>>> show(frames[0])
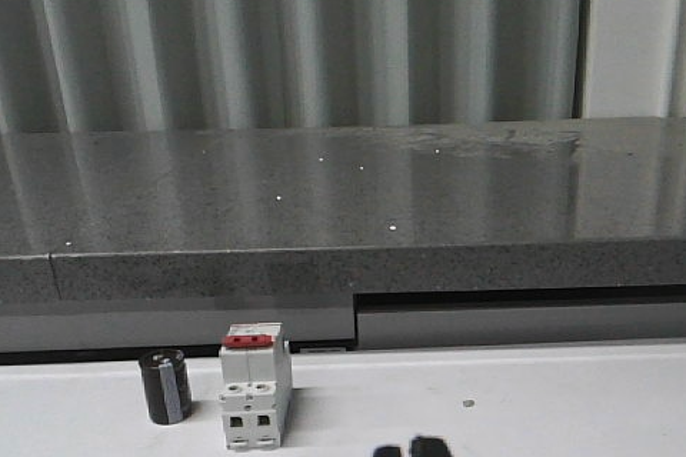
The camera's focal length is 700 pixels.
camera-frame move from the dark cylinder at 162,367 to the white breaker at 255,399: 2.7 in to the right, 0.7 in down and 1.3 in back
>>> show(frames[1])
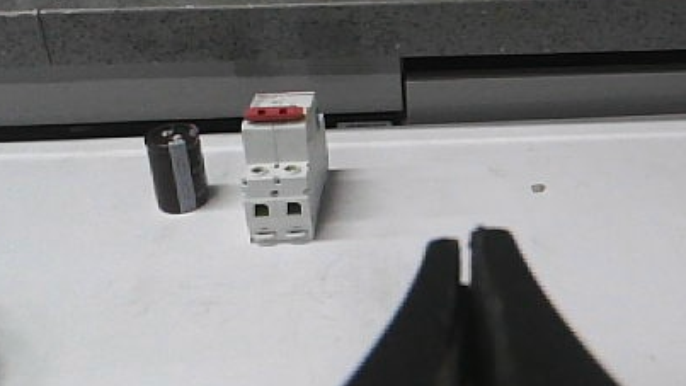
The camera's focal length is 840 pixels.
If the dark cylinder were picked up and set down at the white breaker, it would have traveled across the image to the right.
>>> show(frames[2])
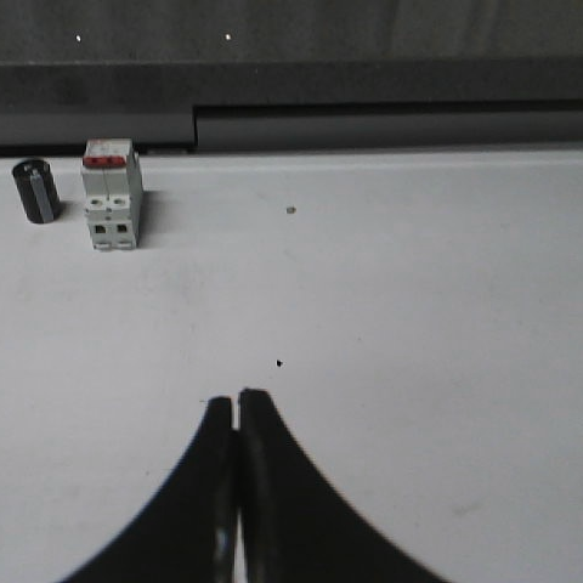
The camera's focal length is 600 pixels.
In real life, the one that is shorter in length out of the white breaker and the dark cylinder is the dark cylinder.
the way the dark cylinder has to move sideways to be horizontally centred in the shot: right.
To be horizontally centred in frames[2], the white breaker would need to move right.
